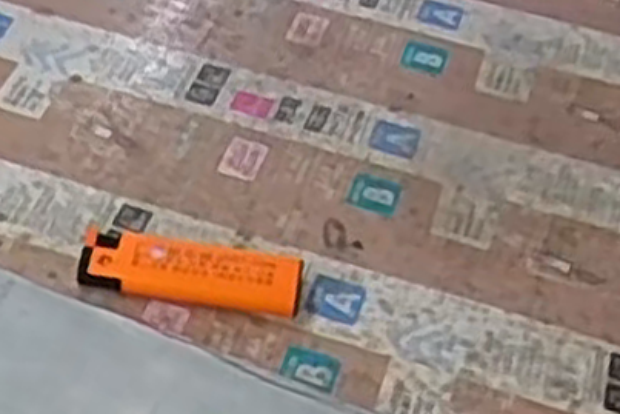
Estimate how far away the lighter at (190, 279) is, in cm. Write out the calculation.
Endpoints: (79, 255), (302, 291)
Real size ≈ 8.3 cm
Size in pixels = √((302 − 79)² + (291 − 255)²) = 226 px
Focal length ≈ 1150 px
Depth = focal length × real size ÷ size in pixels = 1150 × 8.3 ÷ 226 = 42.2 cm
